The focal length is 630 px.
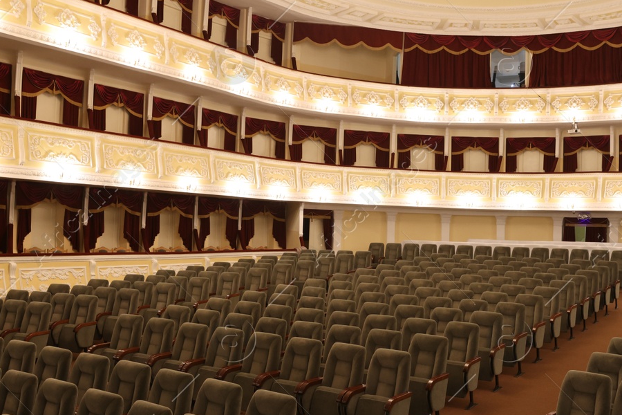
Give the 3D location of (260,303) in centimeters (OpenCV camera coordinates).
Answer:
(-54, 104, 693)

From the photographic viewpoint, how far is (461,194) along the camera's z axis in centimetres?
1603

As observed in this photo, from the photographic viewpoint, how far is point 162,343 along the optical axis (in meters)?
6.12

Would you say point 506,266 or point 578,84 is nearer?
point 506,266

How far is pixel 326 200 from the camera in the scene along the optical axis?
15141 millimetres

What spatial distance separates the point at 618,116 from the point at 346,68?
7330 mm

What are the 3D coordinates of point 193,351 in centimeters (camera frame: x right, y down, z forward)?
(-106, 131, 587)

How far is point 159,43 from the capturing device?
12.2 metres

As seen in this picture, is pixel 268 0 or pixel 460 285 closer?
pixel 460 285

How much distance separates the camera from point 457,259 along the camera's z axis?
11692 mm

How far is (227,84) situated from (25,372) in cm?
941

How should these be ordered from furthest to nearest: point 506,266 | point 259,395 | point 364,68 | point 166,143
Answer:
point 364,68 > point 166,143 > point 506,266 > point 259,395

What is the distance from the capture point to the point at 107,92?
12.5 meters

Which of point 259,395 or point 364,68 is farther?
point 364,68

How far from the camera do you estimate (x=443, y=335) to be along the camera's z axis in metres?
5.50

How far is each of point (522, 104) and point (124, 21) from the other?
997 cm

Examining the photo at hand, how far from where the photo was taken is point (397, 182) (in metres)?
16.0

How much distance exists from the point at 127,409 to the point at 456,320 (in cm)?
315

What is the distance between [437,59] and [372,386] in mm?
13906

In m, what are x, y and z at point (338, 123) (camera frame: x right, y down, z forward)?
(0.75, -2.24, 16.64)

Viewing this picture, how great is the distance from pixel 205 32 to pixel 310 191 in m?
4.28

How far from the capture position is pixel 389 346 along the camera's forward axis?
17.7ft

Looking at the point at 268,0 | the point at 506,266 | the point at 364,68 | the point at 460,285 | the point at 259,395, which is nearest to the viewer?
the point at 259,395
